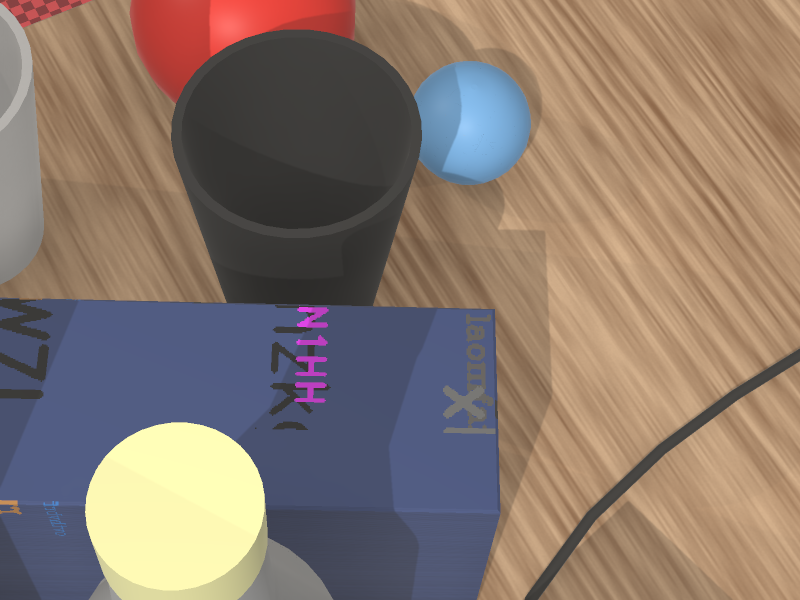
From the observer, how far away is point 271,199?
1.791ft

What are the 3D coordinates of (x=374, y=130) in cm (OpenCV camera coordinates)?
(-0.8, -5.3, 50.4)

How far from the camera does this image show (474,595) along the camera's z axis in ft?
1.585

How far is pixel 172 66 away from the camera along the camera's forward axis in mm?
540

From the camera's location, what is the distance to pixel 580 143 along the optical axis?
0.589 metres

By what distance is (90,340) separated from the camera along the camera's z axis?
440mm

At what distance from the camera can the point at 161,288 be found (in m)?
0.553

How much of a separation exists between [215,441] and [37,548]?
187 mm

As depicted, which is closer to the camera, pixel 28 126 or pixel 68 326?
pixel 68 326

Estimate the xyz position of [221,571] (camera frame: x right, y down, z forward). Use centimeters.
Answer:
(-2.9, 4.5, 26.8)

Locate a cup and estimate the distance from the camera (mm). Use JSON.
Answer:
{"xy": [297, 165], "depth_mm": 535}

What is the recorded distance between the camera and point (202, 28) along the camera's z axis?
0.529m

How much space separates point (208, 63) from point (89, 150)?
0.114 m

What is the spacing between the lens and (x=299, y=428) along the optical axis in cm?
43.0

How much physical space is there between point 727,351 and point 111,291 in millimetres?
210

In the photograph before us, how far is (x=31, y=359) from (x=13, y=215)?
9.5cm

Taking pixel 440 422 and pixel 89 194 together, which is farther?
pixel 89 194

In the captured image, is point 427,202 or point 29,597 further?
point 427,202
